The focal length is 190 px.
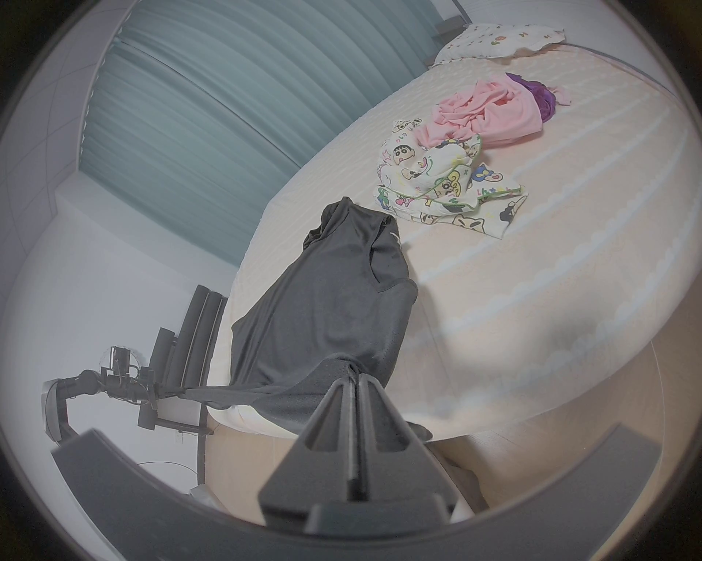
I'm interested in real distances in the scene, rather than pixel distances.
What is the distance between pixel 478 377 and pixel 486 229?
0.559 ft

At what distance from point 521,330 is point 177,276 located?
267.7 centimetres

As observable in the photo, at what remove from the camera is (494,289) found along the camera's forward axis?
0.174 m

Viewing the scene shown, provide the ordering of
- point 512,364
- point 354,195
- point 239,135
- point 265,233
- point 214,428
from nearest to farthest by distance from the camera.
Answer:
point 512,364 → point 354,195 → point 265,233 → point 239,135 → point 214,428

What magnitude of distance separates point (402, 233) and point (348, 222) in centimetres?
15.2

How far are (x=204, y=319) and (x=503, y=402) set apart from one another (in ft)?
8.055

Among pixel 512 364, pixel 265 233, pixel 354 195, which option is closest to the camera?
pixel 512 364

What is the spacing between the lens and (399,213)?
1.015ft

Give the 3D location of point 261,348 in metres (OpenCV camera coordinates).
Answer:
(-0.218, 0.167, 0.422)

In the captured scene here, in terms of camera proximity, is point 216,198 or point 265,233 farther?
point 216,198

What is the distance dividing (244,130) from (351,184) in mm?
1453

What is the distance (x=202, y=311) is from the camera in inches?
70.94

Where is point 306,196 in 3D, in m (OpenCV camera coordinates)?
(-0.187, -0.353, 0.747)

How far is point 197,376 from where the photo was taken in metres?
1.469

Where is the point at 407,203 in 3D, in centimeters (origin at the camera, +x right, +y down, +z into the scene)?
(9.1, -12.4, 28.6)

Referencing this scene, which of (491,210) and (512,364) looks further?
(491,210)

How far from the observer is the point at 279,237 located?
0.725 m

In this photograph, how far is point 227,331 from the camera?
67.4 cm

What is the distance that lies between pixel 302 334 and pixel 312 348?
44 millimetres

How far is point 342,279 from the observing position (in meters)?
0.340

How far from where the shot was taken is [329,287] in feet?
1.161

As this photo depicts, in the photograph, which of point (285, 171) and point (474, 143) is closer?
point (474, 143)

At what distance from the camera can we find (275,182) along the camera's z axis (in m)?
1.583
